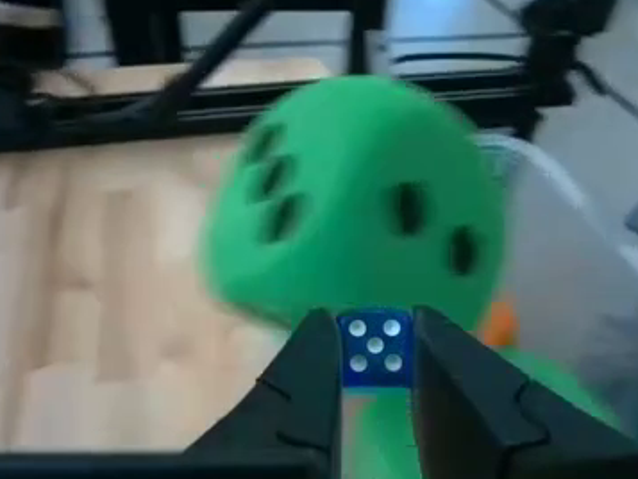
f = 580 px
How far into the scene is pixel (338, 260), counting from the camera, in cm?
15.8
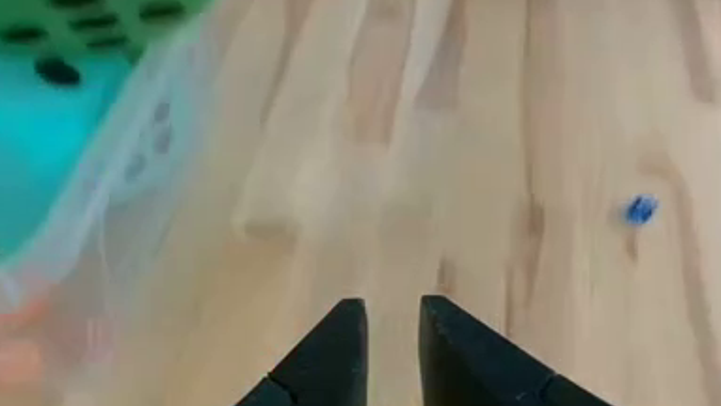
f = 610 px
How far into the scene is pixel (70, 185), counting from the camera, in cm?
20.4
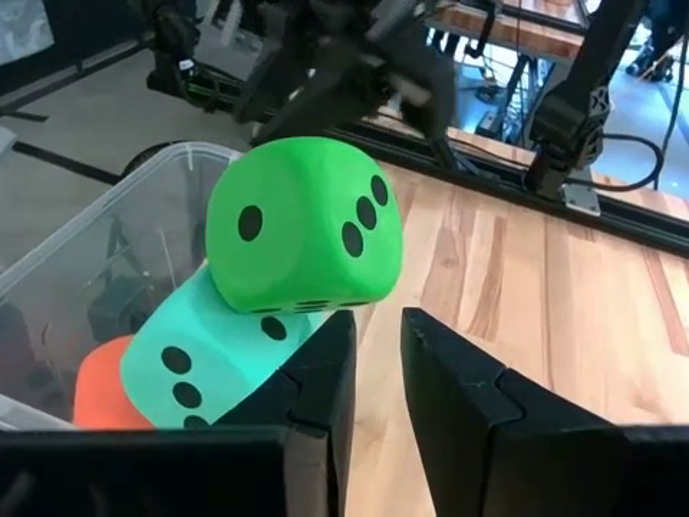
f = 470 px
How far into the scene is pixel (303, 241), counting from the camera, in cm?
20.5
